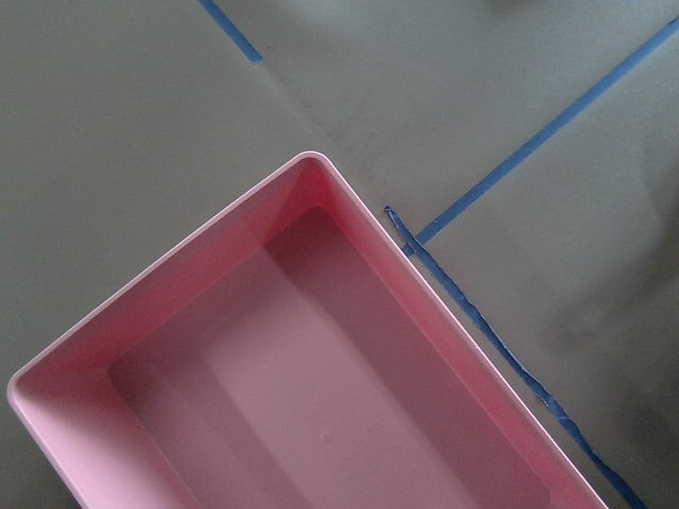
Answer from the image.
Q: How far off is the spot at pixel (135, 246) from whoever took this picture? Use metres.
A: From where the picture was taken, the spot at pixel (135, 246) is about 0.402 metres away.
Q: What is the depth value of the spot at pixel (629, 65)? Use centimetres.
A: The spot at pixel (629, 65) is at a depth of 41.9 centimetres.
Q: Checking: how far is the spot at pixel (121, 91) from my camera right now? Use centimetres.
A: The depth of the spot at pixel (121, 91) is 41.7 centimetres.
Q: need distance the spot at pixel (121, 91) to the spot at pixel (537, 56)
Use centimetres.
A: distance from the spot at pixel (121, 91) to the spot at pixel (537, 56) is roughly 35.4 centimetres
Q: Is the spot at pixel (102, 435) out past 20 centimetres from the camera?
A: yes
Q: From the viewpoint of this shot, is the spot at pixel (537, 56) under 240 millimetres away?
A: no
